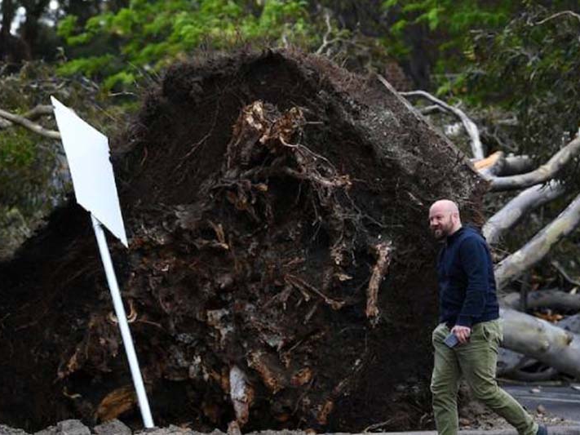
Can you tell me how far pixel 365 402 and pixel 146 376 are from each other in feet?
5.16

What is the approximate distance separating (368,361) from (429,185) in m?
1.31

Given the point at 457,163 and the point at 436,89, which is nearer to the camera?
the point at 457,163

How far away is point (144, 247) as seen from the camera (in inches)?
648

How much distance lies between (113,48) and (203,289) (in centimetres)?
5553

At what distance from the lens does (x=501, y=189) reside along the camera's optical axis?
2401 cm

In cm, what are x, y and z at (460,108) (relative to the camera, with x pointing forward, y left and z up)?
(3457, -251, 161)

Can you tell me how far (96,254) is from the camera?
55.2 ft

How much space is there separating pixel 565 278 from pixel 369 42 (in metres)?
16.0

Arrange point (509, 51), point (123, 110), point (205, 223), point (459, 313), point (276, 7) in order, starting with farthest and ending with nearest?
point (276, 7) > point (509, 51) > point (123, 110) > point (205, 223) > point (459, 313)

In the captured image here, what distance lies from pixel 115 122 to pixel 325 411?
13.6 feet

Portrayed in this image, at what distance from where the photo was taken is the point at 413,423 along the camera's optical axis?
15891mm

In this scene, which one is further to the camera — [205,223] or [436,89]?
[436,89]

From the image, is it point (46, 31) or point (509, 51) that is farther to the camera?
point (46, 31)

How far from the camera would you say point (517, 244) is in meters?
29.4

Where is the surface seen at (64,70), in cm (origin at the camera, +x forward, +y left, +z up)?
(4901, 472, 307)

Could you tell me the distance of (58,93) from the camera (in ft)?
106

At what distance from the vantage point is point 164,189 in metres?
16.8

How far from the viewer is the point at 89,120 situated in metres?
29.0

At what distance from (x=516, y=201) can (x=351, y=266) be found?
9.48 meters

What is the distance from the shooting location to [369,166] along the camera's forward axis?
16.2 meters

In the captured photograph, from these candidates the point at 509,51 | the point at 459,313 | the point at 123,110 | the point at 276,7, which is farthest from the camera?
the point at 276,7

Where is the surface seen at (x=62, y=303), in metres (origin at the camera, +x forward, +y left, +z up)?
(17.02, 1.65, -0.62)
